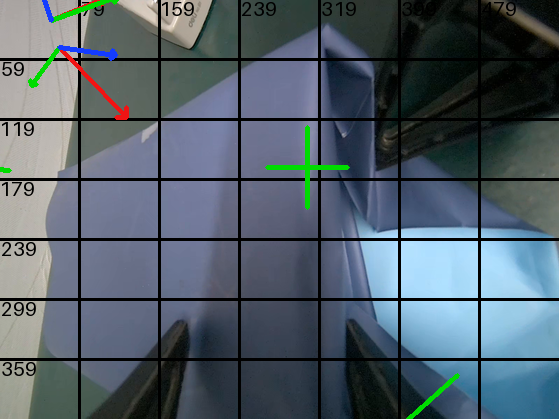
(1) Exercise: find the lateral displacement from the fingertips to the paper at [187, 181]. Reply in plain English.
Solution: For the paper at [187, 181]: 3.3 cm to the left.
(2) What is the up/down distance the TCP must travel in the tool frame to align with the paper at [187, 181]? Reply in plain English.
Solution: Offset is 4.9 cm up.
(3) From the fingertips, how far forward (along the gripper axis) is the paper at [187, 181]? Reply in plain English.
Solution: Around 3.4 cm forward.
